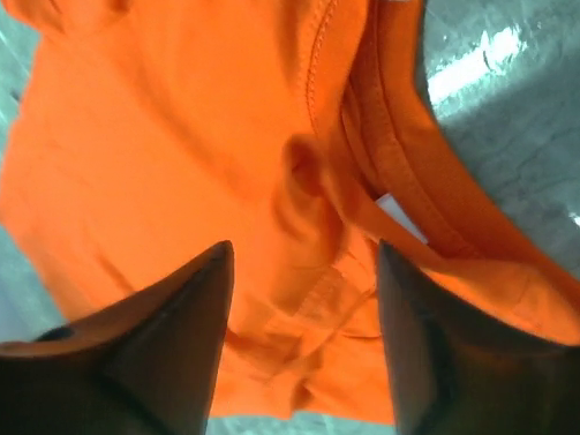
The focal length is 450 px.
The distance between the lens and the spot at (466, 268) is 14.1 centimetres.
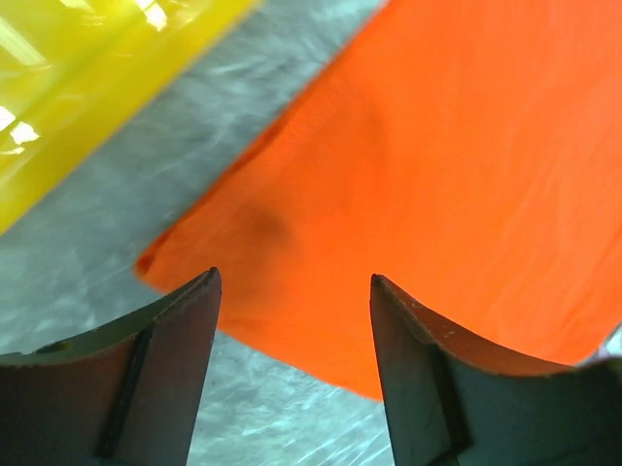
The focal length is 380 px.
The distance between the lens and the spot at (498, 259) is 35.2 centimetres.
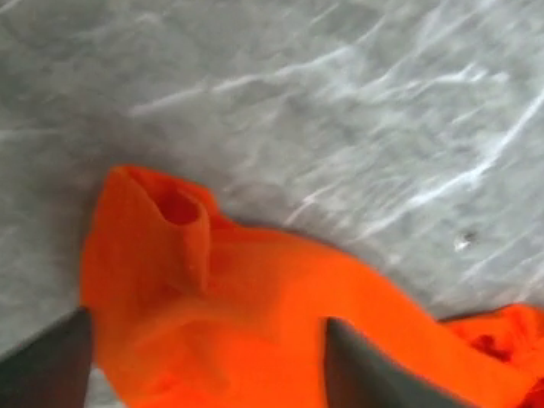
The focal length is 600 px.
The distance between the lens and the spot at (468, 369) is 33.1 centimetres.
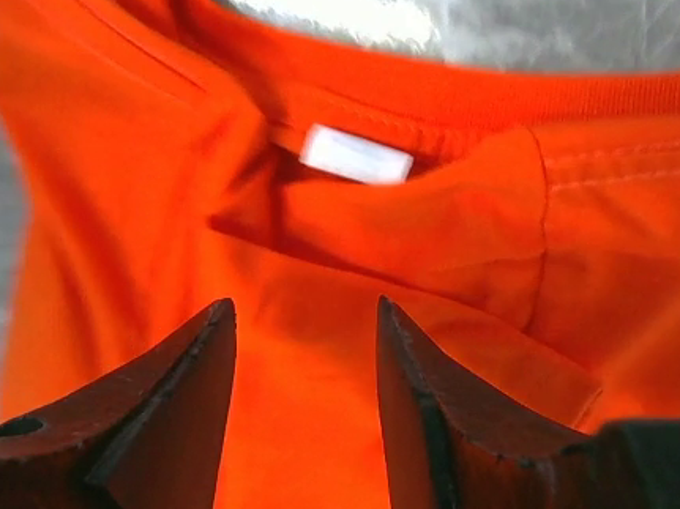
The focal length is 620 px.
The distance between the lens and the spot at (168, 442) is 8.9 centimetres.
